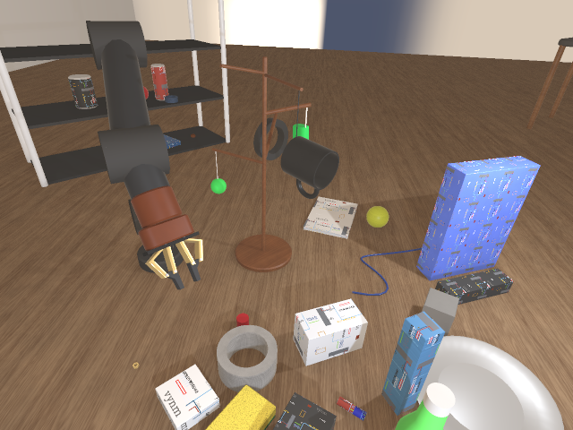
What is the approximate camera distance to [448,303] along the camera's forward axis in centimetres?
74.3

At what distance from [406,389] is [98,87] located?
8.746 ft

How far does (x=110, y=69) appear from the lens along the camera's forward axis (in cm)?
63.1

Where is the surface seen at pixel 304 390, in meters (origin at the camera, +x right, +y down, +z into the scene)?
(0.033, 0.314, 0.633)

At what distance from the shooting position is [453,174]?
0.77m

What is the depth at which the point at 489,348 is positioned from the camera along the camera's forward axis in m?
0.70

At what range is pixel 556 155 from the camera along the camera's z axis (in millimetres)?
1677

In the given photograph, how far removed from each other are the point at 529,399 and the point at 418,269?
1.196 ft

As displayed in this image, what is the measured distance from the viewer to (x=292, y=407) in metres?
0.54

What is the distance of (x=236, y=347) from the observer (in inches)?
27.07

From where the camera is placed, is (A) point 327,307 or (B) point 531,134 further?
(B) point 531,134

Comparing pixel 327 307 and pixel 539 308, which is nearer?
pixel 327 307

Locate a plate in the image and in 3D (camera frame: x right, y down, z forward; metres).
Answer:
[491, 389], at (0.373, 0.318, 0.644)

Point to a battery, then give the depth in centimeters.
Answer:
(351,408), 59.5 centimeters

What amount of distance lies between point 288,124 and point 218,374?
150.1 centimetres

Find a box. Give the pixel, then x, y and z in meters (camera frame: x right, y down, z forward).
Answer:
(329, 331), at (0.078, 0.215, 0.649)

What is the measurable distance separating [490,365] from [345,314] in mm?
296

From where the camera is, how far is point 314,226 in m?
1.06

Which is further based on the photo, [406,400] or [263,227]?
[263,227]

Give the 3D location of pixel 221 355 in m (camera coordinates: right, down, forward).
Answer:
(-0.116, 0.251, 0.631)
